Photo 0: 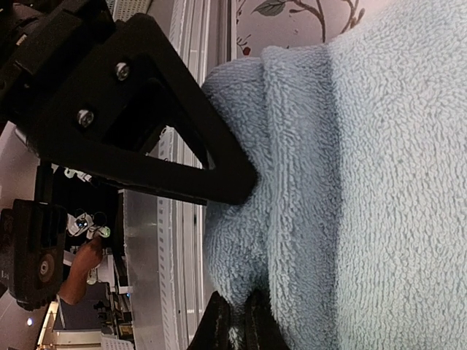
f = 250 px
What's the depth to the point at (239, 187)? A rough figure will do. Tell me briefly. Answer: The camera is 9 centimeters from the point at (239, 187).
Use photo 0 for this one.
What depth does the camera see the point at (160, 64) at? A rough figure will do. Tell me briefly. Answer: About 8 centimeters.
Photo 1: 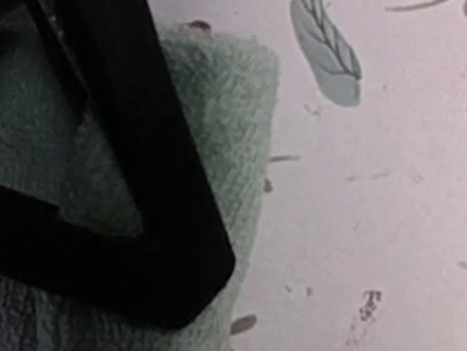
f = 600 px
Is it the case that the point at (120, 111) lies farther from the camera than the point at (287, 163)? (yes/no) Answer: No.
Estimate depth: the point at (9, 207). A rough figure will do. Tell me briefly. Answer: 7 centimeters or so.
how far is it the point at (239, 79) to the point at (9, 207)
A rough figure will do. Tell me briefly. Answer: About 5 centimeters, straight-line.
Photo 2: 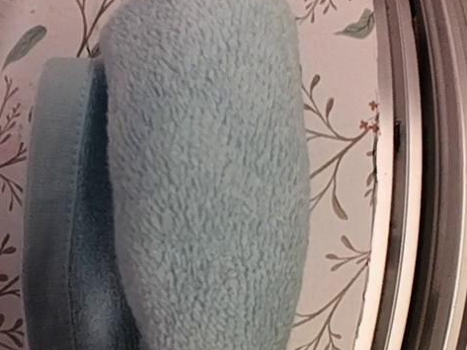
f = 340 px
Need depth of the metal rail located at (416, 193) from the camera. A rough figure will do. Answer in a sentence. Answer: The camera is 15 centimeters from the metal rail located at (416, 193).
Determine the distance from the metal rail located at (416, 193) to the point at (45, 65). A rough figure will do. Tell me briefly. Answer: Straight line: 18 centimeters.
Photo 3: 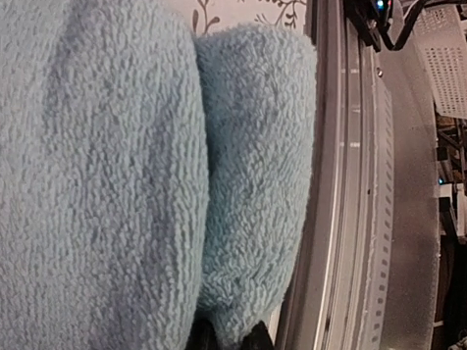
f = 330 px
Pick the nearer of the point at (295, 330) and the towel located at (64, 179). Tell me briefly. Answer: It looks like the towel located at (64, 179) is nearer.
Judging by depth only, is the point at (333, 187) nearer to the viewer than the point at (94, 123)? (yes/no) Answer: No.
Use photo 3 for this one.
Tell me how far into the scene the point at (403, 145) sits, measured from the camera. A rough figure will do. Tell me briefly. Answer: Approximately 35 centimeters.
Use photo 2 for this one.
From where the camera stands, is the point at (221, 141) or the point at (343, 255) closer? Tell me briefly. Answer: The point at (221, 141) sits closer.
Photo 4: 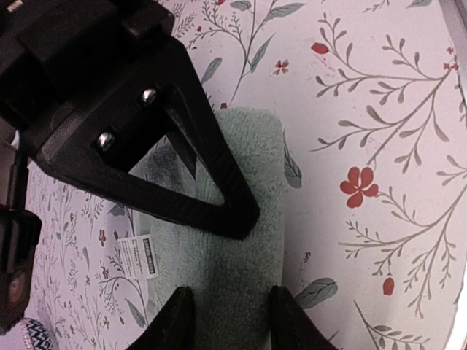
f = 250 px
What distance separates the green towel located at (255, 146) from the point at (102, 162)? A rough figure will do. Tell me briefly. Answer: About 6 centimeters, straight-line.
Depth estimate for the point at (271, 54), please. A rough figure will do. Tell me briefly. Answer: About 14 centimeters from the camera.
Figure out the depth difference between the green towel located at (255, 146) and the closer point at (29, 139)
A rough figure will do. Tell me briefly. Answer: Roughly 4 centimeters farther from the camera.
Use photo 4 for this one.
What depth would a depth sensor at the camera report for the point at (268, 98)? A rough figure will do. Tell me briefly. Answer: The point at (268, 98) sits about 14 centimeters away.
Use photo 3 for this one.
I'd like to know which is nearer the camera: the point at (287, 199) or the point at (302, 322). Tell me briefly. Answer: It's the point at (287, 199).
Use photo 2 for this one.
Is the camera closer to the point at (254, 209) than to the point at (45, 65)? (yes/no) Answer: Yes.
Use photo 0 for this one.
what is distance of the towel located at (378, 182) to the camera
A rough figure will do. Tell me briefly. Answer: 6 centimeters or so.
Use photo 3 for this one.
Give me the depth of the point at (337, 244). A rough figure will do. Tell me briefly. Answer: It's roughly 19 centimeters from the lens.
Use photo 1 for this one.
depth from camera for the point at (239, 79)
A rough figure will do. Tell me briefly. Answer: Roughly 10 centimeters from the viewpoint.
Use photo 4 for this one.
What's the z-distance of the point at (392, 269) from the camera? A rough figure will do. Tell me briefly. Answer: The camera is 9 centimeters from the point at (392, 269).
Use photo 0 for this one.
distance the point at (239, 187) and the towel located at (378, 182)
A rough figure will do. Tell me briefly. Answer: Looks like 5 centimeters.
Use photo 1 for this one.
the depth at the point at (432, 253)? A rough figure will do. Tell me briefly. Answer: About 10 centimeters from the camera.
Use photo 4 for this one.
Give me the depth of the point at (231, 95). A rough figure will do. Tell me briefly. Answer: That's 15 centimeters.
